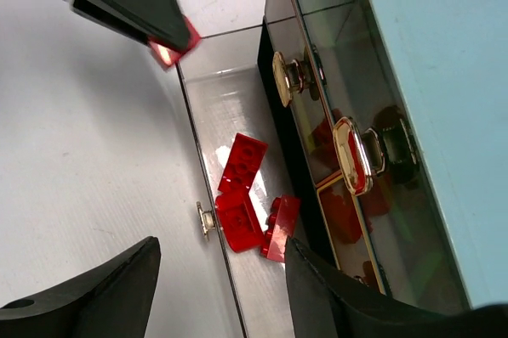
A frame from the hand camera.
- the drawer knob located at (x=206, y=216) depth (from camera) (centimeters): 33.7
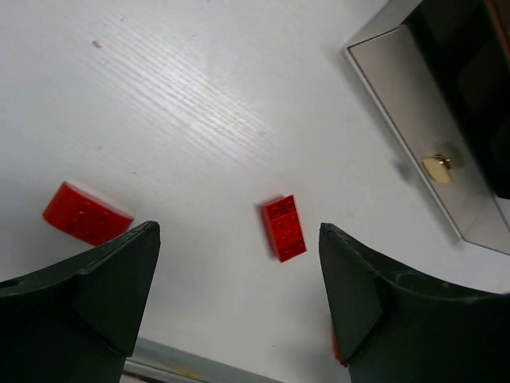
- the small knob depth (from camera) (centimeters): 33.5
